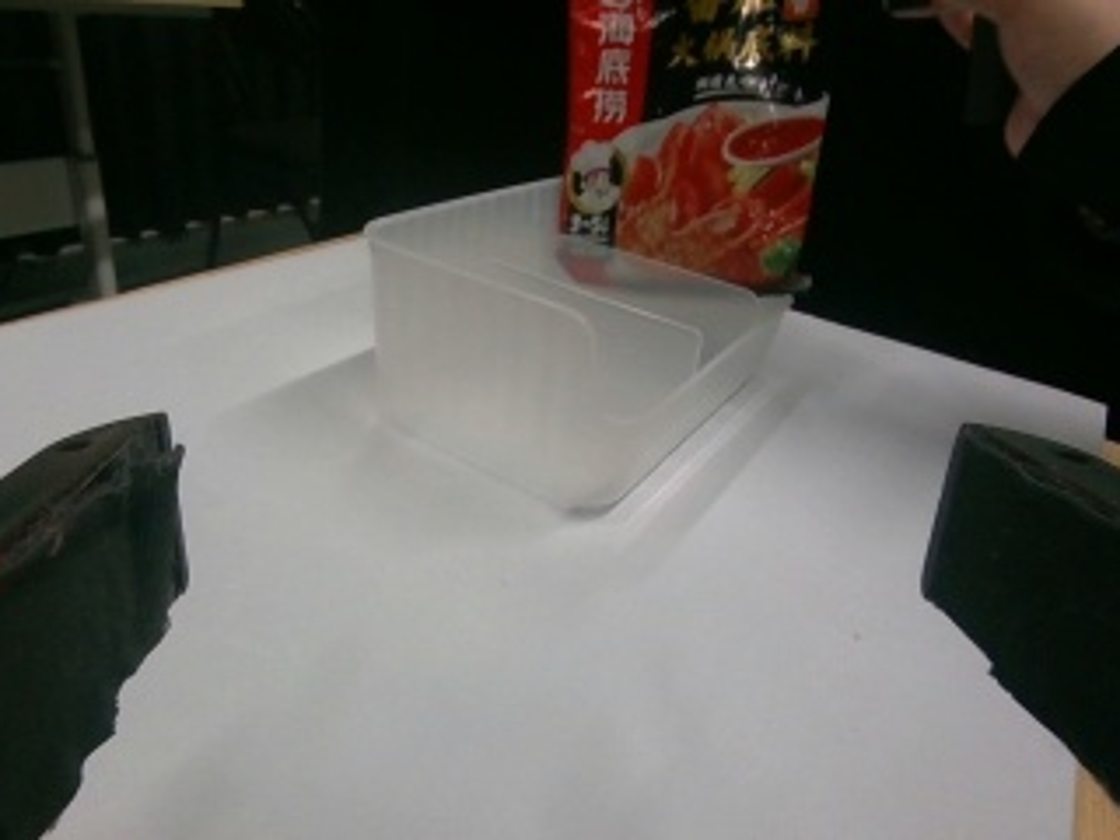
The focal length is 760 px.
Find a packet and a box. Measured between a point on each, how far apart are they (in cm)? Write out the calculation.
Packet: pixel (698, 89), depth ≈ 41.7 cm
Box: pixel (561, 351), depth ≈ 28.4 cm
Difference in the image plane ≈ 18.0 cm
Depth difference = 41.7 - 28.4 = 13.3 cm
Distance = sqrt(difference in the image plane^2 + depth difference^2) = sqrt(18.0^2 + 13.3^2) = 22.4 cm
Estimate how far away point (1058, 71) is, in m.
0.31
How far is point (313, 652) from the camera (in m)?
0.24
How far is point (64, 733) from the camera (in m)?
0.07
